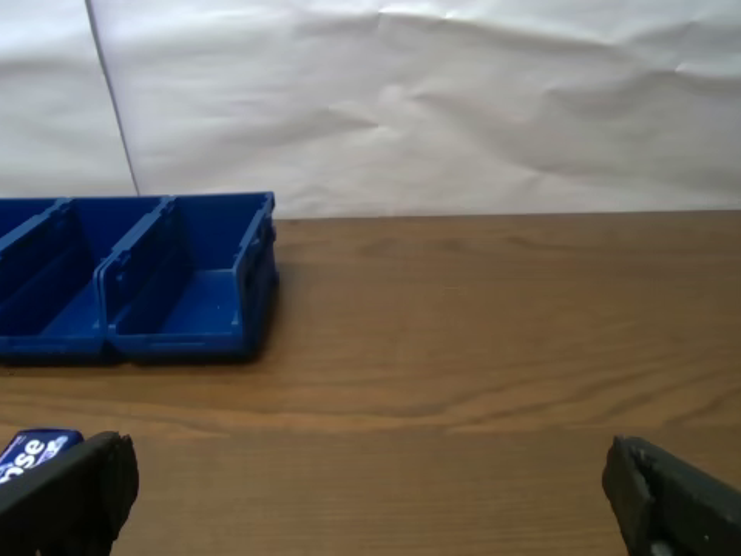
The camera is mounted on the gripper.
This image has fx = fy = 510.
* **the blue pack at x=36, y=445 left/right of gripper:** Left
* **fingertip distance (the blue plastic three-compartment tray at x=136, y=277):** 0.341 metres
* **the blue pack at x=36, y=445 forward distance from tips along the gripper's pointing direction:** 0.125 metres
* **wrist cam up-down from the gripper's centerline to the blue pack at x=36, y=445:** Down 0.137 metres
